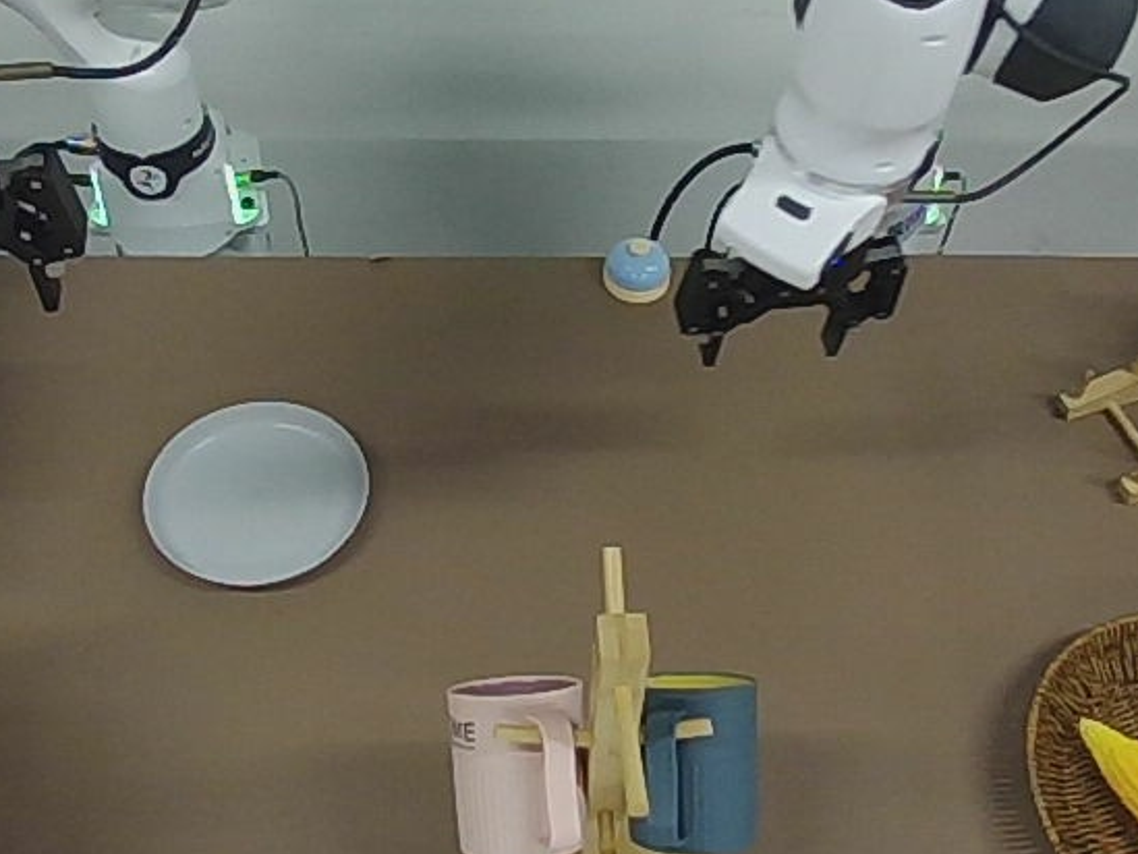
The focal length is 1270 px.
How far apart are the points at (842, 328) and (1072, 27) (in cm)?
26.2
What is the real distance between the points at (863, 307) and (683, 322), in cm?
13.1
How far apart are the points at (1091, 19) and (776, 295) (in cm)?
24.2
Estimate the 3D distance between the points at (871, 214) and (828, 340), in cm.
19.8
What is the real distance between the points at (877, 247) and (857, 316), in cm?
5.5
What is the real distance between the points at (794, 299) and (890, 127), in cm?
18.9
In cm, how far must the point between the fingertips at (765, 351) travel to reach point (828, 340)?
4.5
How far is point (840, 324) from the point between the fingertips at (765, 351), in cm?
5.7
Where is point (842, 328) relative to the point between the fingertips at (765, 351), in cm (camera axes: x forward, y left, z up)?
-2.8, -4.9, 1.3
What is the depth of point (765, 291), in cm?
84.0
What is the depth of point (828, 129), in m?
0.694
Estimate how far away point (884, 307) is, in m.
0.876
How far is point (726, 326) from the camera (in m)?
0.866
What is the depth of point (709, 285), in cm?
82.2
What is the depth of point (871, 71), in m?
0.648
